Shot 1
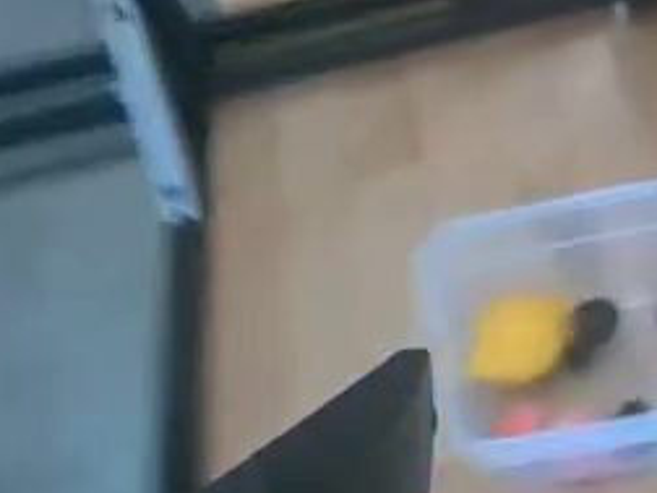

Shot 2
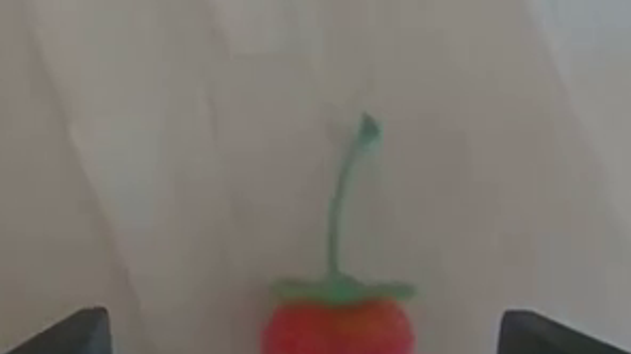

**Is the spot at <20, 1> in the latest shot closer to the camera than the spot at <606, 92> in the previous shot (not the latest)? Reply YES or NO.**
YES

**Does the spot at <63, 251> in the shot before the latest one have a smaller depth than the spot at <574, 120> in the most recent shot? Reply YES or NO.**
NO

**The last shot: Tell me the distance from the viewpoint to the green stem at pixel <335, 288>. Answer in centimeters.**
13.3

